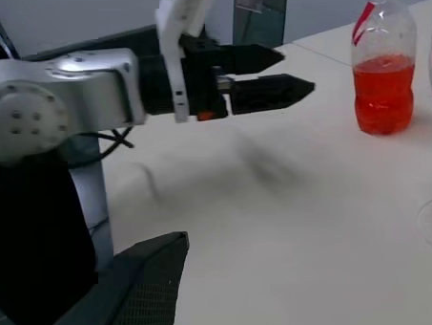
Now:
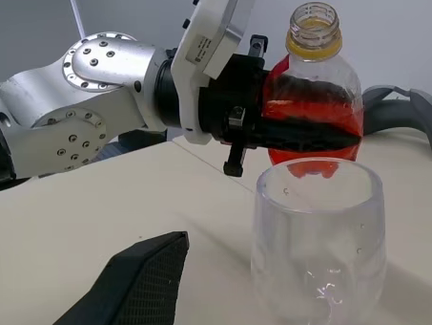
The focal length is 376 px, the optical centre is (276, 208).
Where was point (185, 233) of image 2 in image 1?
on the gripper
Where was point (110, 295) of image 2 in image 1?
on the gripper
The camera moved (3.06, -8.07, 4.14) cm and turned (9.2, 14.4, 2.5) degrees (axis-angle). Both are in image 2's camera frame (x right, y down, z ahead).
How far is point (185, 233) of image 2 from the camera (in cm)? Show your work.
Match in image 1: it moves with the camera, so can't triangulate
Depth by eye: about 10.1 cm
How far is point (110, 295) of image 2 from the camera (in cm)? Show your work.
Match in image 1: it moves with the camera, so can't triangulate
Depth by eye: about 6.5 cm
